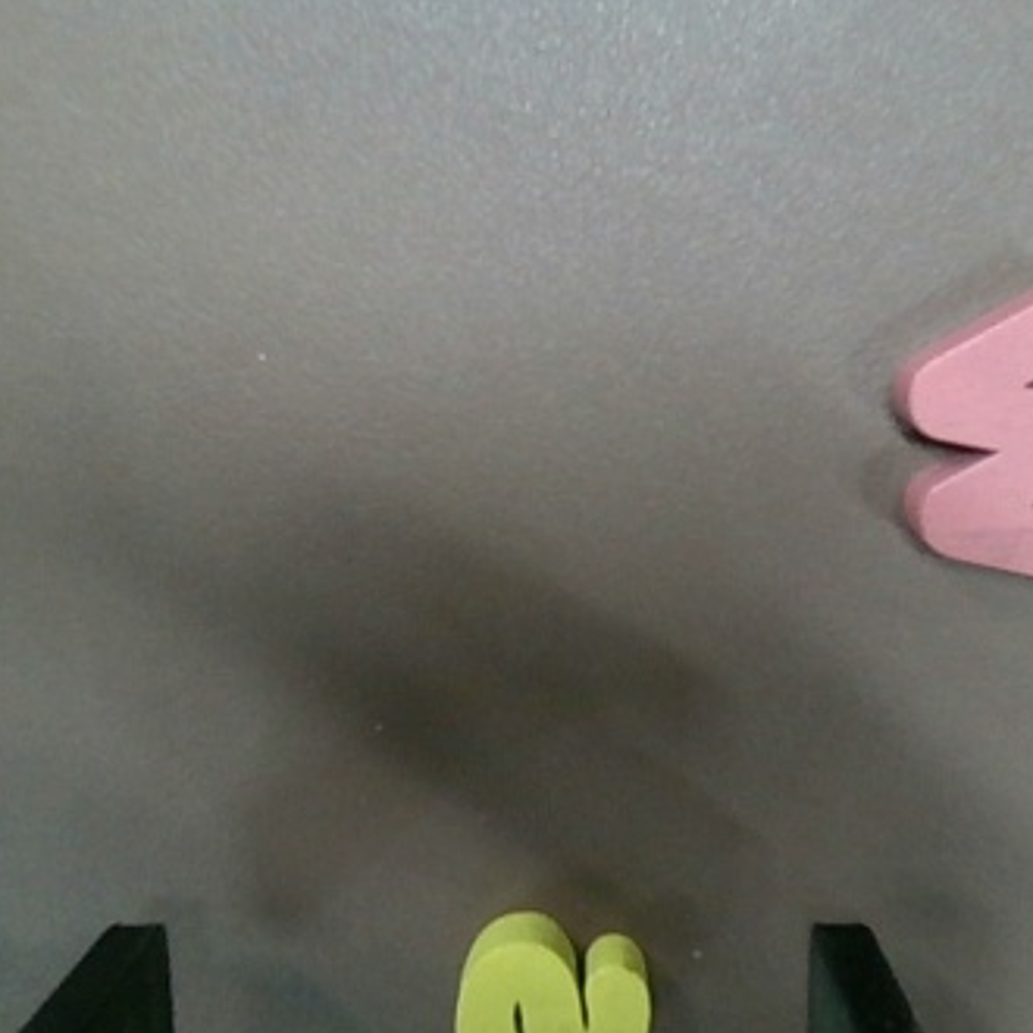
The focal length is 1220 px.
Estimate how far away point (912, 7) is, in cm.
13.3
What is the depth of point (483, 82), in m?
0.135
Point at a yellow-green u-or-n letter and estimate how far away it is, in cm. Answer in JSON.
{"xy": [580, 1028], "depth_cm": 15.4}
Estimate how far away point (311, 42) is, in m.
0.134
